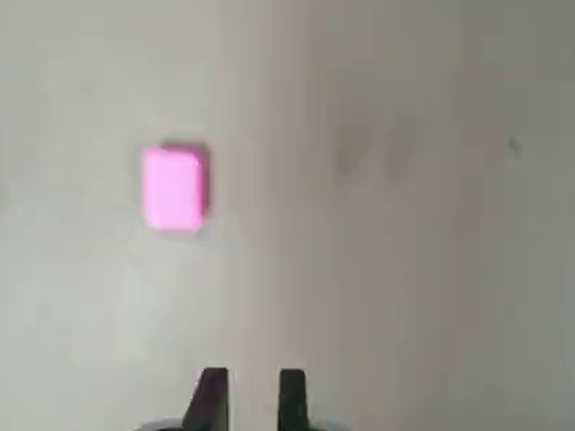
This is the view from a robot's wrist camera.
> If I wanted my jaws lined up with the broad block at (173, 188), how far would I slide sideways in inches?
1.6 in left.
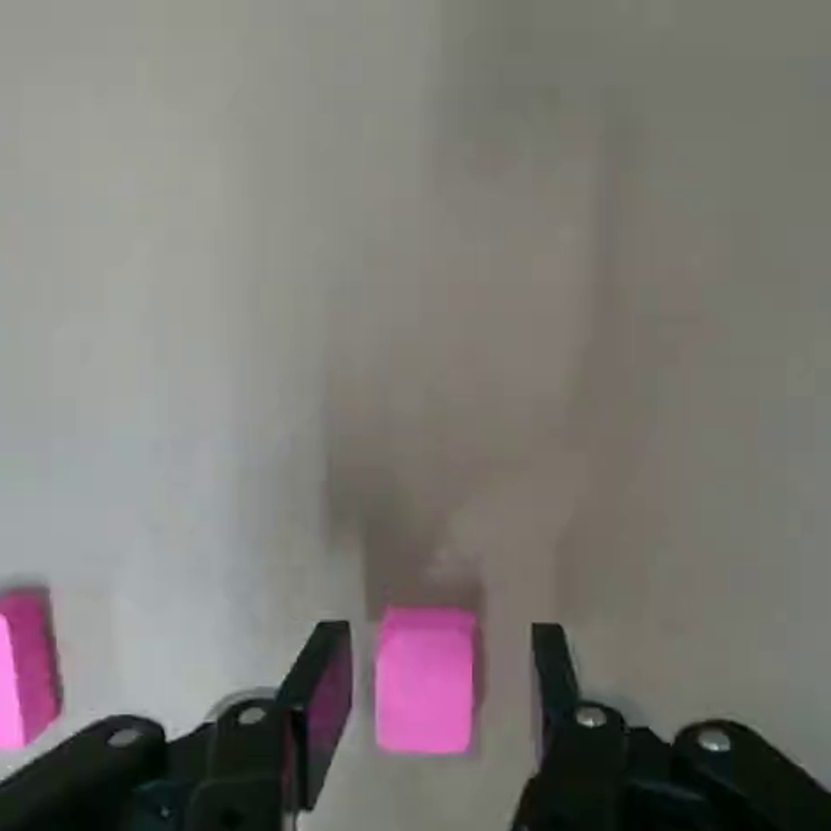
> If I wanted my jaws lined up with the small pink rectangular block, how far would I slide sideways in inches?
0.2 in left.
